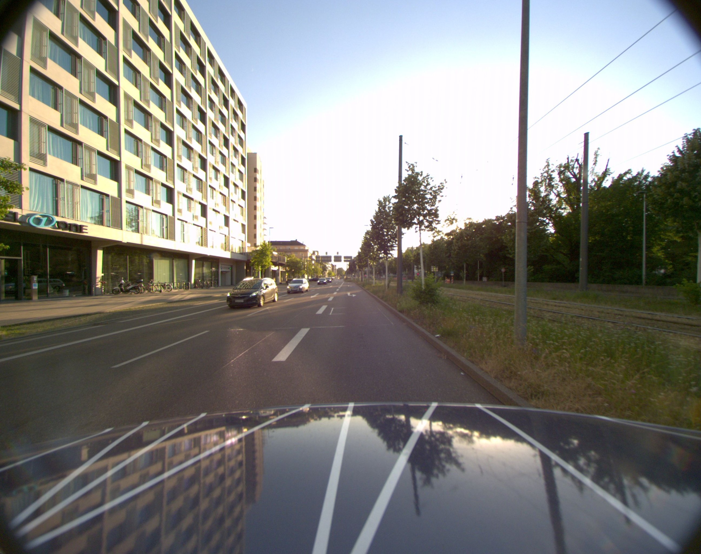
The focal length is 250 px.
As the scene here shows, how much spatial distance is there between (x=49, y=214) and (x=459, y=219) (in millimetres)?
80011

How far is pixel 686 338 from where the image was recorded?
578 centimetres

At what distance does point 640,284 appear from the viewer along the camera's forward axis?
850 inches

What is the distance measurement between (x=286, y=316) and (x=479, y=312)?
795 centimetres

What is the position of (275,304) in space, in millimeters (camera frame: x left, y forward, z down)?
(4914, 15786, 1599)

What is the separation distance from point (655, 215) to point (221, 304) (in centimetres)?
2278

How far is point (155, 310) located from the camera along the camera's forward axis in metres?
13.6

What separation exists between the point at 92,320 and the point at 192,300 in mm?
8091

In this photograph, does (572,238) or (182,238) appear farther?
(572,238)

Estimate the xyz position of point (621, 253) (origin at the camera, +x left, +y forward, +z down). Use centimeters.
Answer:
(-2758, 2514, -263)

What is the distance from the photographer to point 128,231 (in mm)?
19801

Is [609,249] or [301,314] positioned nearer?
[301,314]

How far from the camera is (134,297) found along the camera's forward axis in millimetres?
18585

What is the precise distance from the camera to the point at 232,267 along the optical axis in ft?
137

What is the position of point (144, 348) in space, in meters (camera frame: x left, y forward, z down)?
(5.38, 6.40, 1.78)

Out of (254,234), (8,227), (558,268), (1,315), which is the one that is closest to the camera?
(1,315)

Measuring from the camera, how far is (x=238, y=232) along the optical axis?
38.7 meters

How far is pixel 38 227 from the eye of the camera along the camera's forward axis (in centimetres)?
1371

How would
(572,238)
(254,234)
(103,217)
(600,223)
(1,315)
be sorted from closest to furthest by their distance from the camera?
(1,315) < (103,217) < (600,223) < (572,238) < (254,234)

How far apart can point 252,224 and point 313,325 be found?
71.5 metres

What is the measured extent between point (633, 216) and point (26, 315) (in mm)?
42080

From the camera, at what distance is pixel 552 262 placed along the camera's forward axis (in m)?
32.9

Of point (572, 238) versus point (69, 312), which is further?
point (572, 238)
